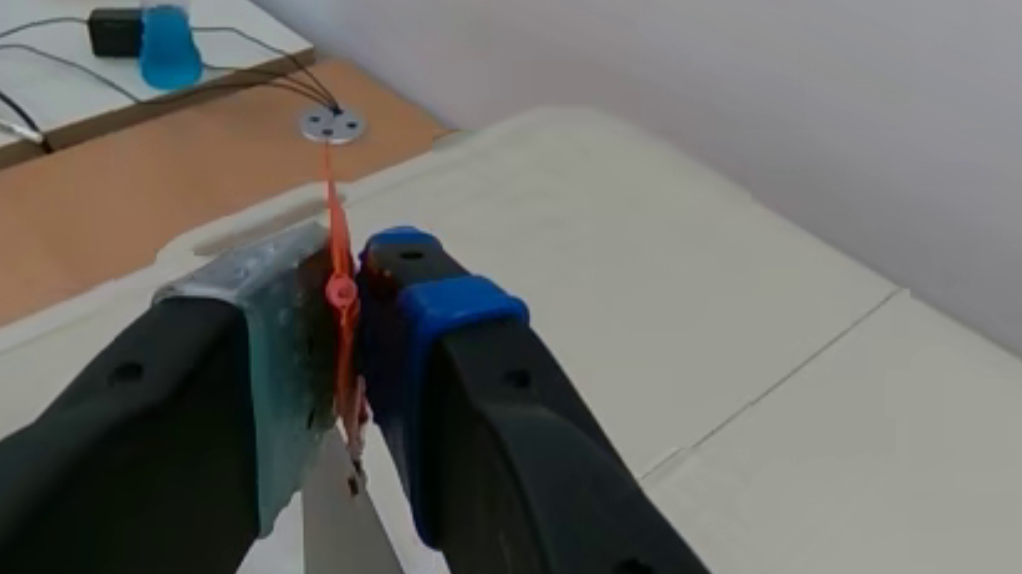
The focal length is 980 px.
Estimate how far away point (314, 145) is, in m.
1.056
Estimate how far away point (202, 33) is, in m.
1.211
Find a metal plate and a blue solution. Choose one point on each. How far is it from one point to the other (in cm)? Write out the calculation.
Metal plate: at (319, 125), depth ≈ 108.9 cm
Blue solution: at (170, 60), depth ≈ 110.8 cm
Difference across the image ≈ 18.9 cm
Depth difference = 110.8 − 108.9 = 1.9 cm
Straight-line distance = √(difference across the image² + depth difference²) = √(18.9² + 1.9²) = 19.0 cm
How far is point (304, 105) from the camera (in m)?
1.114
